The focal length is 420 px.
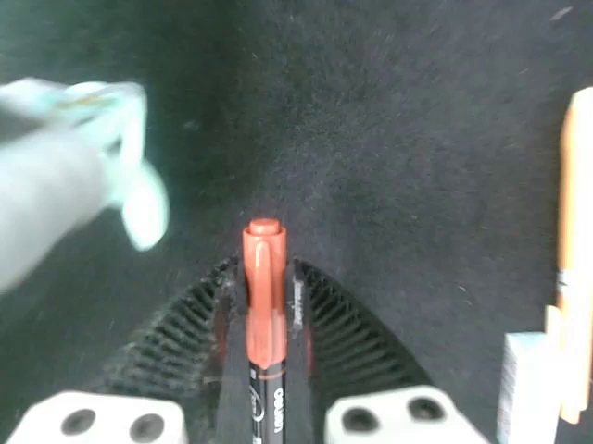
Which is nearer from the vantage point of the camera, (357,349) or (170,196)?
(357,349)

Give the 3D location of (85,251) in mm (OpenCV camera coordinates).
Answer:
(-85, 11, 164)

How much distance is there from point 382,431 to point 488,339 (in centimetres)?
12.4

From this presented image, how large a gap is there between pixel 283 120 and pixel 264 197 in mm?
30

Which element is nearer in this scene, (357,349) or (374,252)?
(357,349)

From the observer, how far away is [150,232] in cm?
16.2

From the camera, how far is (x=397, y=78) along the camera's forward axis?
147mm

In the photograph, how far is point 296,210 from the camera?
0.527 ft

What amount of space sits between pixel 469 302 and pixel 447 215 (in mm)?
40

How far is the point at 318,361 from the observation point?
94 millimetres

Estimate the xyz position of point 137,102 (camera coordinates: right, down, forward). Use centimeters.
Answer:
(-5.7, -4.2, 14.6)

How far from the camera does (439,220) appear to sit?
0.162 meters

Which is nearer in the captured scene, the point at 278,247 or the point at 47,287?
the point at 278,247

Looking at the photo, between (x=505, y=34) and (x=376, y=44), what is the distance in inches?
1.74

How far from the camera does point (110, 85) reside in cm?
14.3

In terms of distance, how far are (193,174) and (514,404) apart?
17.3 cm

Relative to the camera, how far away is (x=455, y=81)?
147 mm

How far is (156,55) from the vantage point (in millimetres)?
144

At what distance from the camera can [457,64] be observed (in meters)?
0.146

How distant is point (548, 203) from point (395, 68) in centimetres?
7.9

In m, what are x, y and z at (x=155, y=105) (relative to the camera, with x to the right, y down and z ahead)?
(-0.052, -0.041, 0.148)
